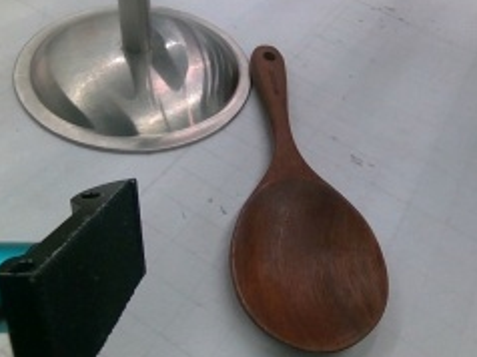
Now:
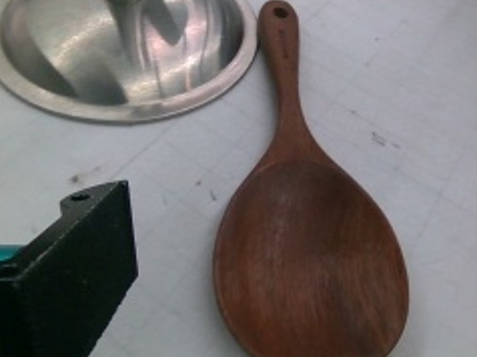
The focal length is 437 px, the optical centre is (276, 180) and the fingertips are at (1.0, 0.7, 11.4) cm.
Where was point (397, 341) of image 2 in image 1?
[380, 320]
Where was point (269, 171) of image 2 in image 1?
[270, 188]
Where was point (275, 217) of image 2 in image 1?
[277, 225]
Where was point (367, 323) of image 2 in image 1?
[357, 306]
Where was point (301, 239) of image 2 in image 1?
[299, 242]
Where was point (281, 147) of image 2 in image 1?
[278, 168]
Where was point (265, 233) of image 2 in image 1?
[269, 238]
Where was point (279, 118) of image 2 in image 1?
[274, 145]
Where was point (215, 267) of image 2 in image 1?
[231, 266]
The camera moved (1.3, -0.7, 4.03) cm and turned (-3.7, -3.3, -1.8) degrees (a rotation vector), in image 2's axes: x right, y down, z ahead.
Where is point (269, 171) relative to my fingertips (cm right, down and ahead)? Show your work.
Same point in image 1: (270, 188)
Lens distortion: small
Without the rotation = (270, 188) rotated by (3.7, 3.3, 1.8) degrees = (295, 160)
Parallax in x = 295 − 269 = 26 px
Pixels from centre = 295 − 276 = 19 px
Depth = (focal length × move right − pixels from centre × move ahead) ÷ parallax = (437 × 1.3 − 19 × 4.03) ÷ 26 = (568.1 − 76.57) ÷ 26 = 491.53 ÷ 26 = 18.9 cm
Right of the camera = (x − centre x) × depth ÷ focal length = (269 − 276) × 18.9 ÷ 437 = -0.3 cm
Down from the camera = (y − centre y) × depth ÷ focal length = (171 − 180) × 18.9 ÷ 437 = -0.4 cm
From the fingertips = (right, down, depth) − fingertips = (-0.3, -0.4, 18.9) − (1.0, 0.7, 11.4) = (-1.3, -1.1, 7.5) cm
Would the fingertips close on that exact spot? no
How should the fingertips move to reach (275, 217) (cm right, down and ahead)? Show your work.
Same point in image 1: (277, 225)
Lens distortion: small
Without the rotation = (277, 225) rotated by (3.7, 3.3, 1.8) degrees = (301, 197)
Parallax in x = 301 − 275 = 26 px
Pixels from centre = 301 − 276 = 25 px
Depth = (focal length × move right − pixels from centre × move ahead) ÷ parallax = (437 × 1.3 − 25 × 4.03) ÷ 26 = (568.1 − 100.75) ÷ 26 = 467.35 ÷ 26 = 18.0 cm
Right of the camera = (x − centre x) × depth ÷ focal length = (275 − 276) × 18.0 ÷ 437 = 0.0 cm
Down from the camera = (y − centre y) × depth ÷ focal length = (217 − 180) × 18.0 ÷ 437 = 1.5 cm
From the fingertips = (right, down, depth) − fingertips = (0.0, 1.5, 18.0) − (1.0, 0.7, 11.4) = (-1.0, 0.8, 6.6) cm
Would the fingertips close on that exact spot? no
